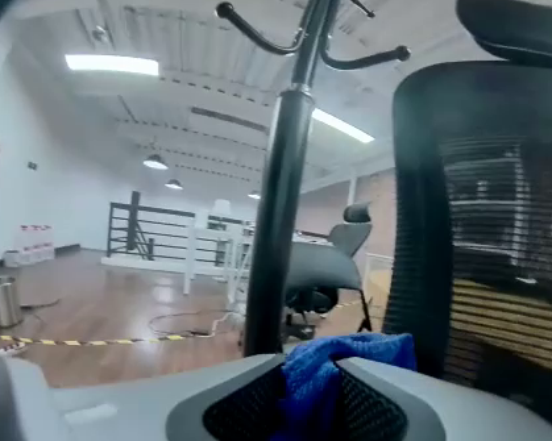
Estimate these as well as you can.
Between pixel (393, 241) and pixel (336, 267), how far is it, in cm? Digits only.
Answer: 266.2
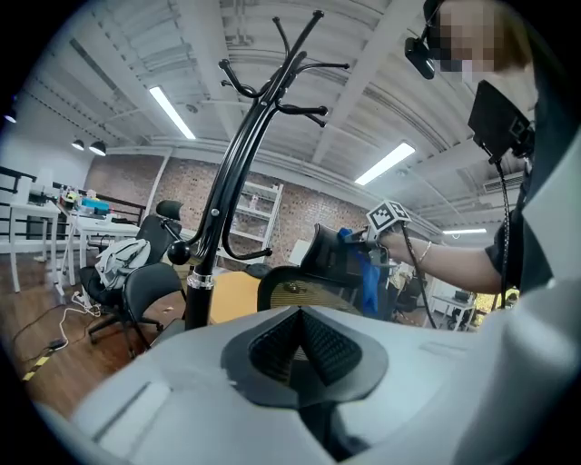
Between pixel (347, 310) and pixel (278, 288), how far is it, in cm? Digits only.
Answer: 23.7
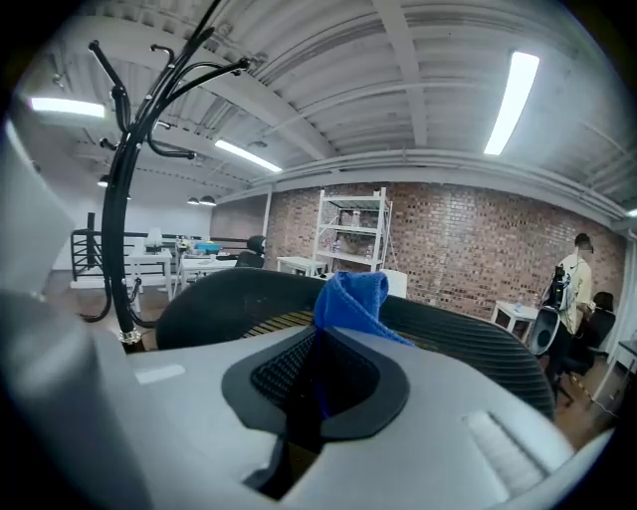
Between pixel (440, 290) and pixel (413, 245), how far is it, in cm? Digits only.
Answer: 77.8
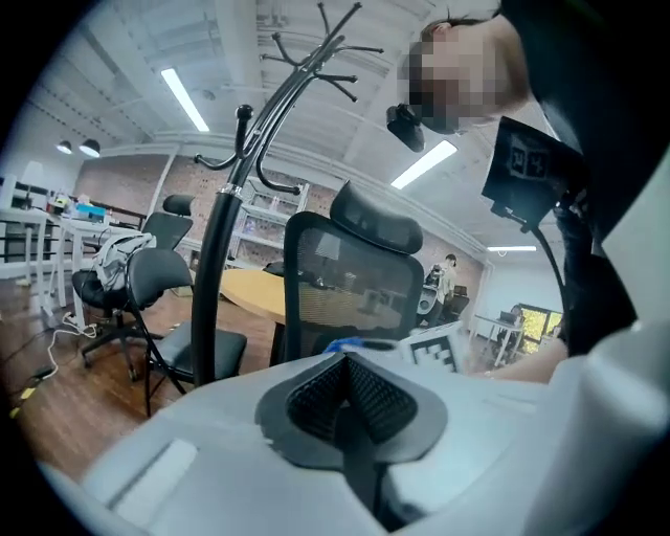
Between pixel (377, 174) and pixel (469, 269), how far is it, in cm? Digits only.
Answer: 372.4
